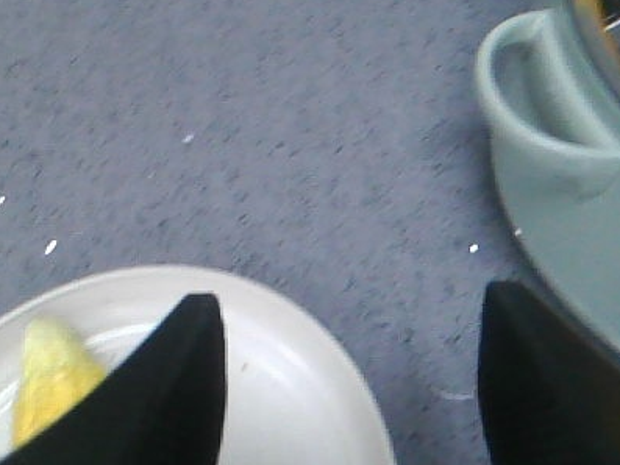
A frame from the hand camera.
Looking at the spot at pixel x=344, y=61 and the spot at pixel x=117, y=426, the one further back is the spot at pixel x=344, y=61.
From where the picture was taken, the spot at pixel x=444, y=418 is about 328 millimetres away.
Between the spot at pixel x=344, y=55 and the spot at pixel x=94, y=303, the one more in the foreground is the spot at pixel x=94, y=303.
In this image, the depth of the spot at pixel x=99, y=365 is roughly 313 millimetres.
